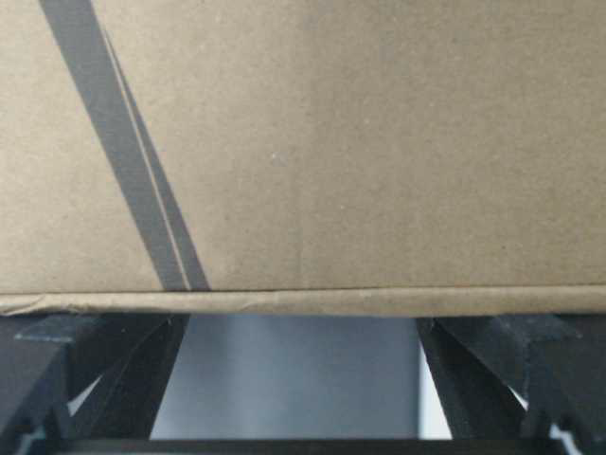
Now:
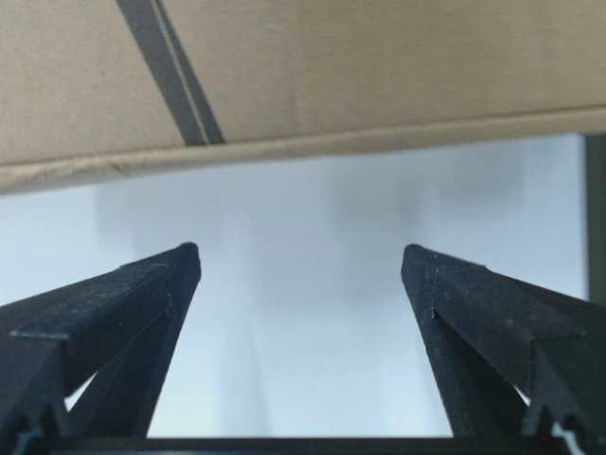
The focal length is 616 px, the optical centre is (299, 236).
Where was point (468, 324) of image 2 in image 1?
on the gripper
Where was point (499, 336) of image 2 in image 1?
on the gripper
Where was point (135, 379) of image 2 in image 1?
on the gripper
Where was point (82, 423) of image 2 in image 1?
on the gripper
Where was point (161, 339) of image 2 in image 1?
on the gripper
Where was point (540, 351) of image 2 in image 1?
on the gripper
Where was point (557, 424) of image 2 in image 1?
on the gripper
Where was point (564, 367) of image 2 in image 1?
on the gripper
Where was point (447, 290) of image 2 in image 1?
on the gripper
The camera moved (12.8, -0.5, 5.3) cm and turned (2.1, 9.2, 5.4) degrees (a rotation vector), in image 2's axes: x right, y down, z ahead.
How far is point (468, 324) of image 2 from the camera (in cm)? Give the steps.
Same point in image 1: it moves with the camera, so can't triangulate
Estimated depth ≈ 11.2 cm
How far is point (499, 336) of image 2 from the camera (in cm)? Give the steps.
Same point in image 1: it moves with the camera, so can't triangulate
Estimated depth ≈ 9.8 cm
